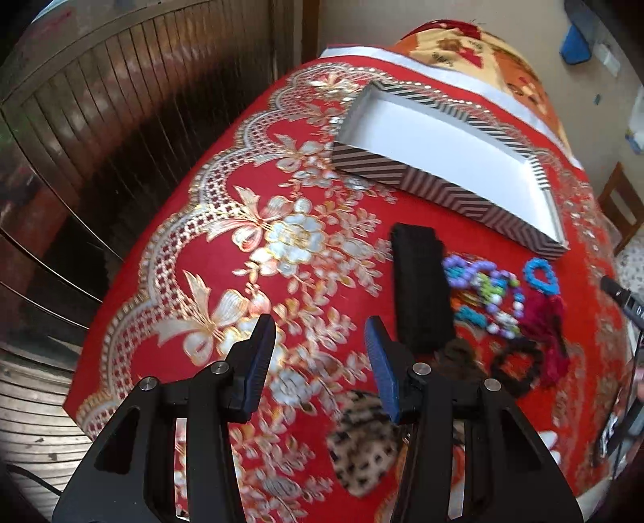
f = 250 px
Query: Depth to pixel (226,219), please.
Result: 225 mm.
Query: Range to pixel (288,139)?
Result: 285 mm.
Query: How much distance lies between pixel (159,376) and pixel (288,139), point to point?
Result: 295 mm.
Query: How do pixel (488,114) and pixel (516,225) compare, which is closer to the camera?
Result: Pixel (516,225).
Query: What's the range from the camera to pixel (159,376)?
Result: 156 mm.
